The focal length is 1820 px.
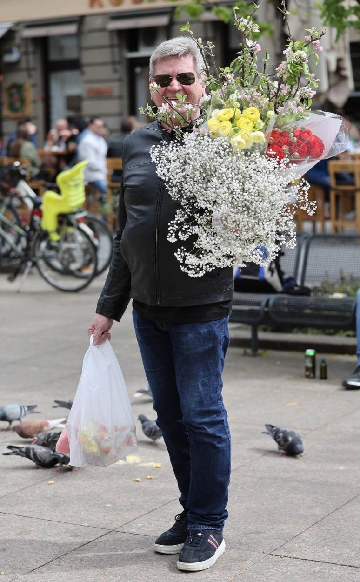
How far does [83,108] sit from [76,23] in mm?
2116

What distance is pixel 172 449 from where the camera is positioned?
743 cm

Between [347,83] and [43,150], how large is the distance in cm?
742

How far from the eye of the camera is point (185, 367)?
6941 mm

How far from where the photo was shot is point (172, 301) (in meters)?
6.86

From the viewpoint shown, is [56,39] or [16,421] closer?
[16,421]

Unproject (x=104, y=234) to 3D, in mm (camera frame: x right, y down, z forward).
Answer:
(-892, -671, 21578)

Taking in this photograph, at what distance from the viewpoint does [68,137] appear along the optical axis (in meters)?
34.5

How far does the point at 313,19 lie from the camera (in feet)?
81.0

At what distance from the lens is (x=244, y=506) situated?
27.5ft

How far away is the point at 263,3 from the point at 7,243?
494cm

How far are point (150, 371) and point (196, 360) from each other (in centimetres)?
45

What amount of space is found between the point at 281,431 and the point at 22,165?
20.5 m

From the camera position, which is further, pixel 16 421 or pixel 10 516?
pixel 16 421

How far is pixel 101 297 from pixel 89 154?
2258 centimetres

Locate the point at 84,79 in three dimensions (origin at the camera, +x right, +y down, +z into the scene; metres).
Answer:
(-2.34, -5.17, 44.41)

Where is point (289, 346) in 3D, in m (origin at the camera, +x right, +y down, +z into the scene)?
(0.91, 0.46, 15.08)

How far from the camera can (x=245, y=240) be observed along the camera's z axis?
662 cm

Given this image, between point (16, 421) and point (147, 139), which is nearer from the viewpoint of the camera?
point (147, 139)

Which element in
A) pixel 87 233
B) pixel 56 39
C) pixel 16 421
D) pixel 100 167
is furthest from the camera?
pixel 56 39

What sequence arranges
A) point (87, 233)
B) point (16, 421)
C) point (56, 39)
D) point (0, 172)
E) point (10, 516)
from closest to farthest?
point (10, 516)
point (16, 421)
point (87, 233)
point (0, 172)
point (56, 39)

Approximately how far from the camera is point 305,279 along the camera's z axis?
1609cm

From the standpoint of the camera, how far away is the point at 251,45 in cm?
661
